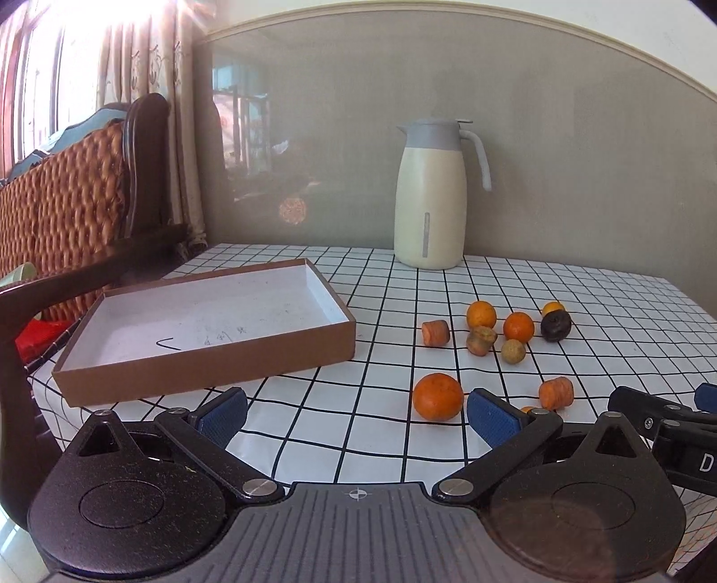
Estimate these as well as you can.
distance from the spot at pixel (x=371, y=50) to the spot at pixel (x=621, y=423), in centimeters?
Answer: Straight line: 74.2 cm.
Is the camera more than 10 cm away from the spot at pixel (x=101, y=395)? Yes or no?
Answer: Yes
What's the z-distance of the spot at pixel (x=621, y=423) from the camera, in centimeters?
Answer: I'd estimate 7.4 cm.
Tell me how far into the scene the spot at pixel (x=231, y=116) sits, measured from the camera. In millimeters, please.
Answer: 651 mm, roughly.
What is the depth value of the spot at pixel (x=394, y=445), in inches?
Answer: 9.7 in or so.
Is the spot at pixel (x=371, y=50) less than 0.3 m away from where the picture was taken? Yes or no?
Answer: No
